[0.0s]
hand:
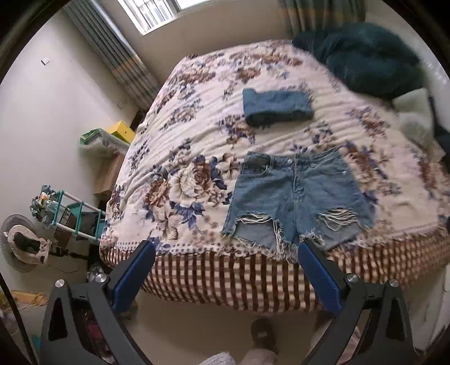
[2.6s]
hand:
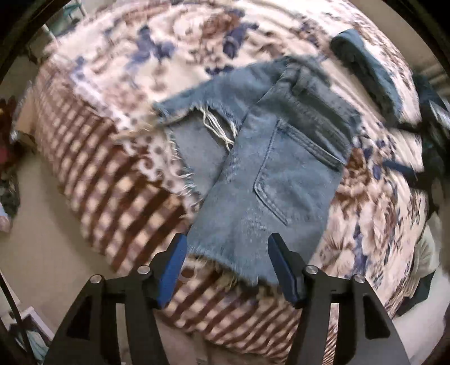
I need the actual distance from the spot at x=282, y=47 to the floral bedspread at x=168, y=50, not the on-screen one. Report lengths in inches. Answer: 9.9 inches
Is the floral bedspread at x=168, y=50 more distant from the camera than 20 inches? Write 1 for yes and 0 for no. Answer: 0
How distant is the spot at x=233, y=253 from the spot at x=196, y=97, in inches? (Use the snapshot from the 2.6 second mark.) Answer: 9.7 inches
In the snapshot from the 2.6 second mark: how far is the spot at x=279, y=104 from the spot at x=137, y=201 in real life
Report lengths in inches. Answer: 10.7 inches
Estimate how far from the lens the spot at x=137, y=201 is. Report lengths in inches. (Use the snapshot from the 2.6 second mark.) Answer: 9.3 inches
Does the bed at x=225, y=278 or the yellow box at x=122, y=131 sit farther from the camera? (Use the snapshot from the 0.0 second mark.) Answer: the yellow box
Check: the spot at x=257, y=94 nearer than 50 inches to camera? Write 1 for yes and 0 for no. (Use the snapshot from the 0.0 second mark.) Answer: 1
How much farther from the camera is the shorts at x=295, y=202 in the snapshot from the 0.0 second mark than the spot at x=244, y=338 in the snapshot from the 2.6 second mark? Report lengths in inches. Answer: 10.5 inches
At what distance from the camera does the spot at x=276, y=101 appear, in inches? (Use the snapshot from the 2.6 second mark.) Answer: 9.9 inches
